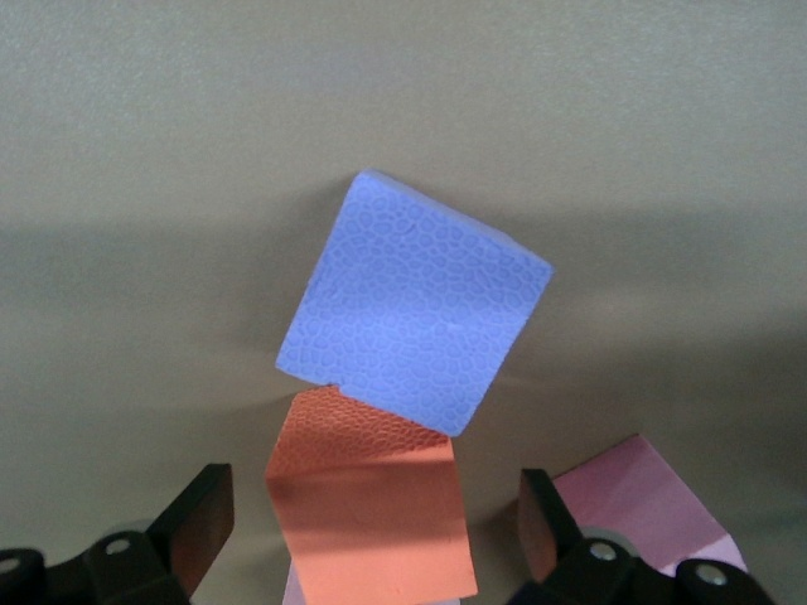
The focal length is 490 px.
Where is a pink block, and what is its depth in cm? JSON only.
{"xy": [626, 492], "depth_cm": 19.8}
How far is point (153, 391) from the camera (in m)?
0.201
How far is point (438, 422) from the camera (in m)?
0.142
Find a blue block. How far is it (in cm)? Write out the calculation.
Position in the image: (421, 296)
Edges: (317, 265), (505, 357)
Size in the image = √((505 − 317)² + (357 − 265)²) = 209 px
Physical size ≈ 5.7 cm
Depth = focal length × physical size / size in the image = 490 × 5.7 / 209 = 13.4 cm
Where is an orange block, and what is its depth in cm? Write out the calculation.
Position in the image: (362, 482)
Edges: (276, 511), (458, 481)
Size in the image = √((458 − 276)² + (511 − 481)²) = 184 px
Physical size ≈ 5.8 cm
Depth = focal length × physical size / size in the image = 490 × 5.8 / 184 = 15.4 cm
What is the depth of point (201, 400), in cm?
20.3
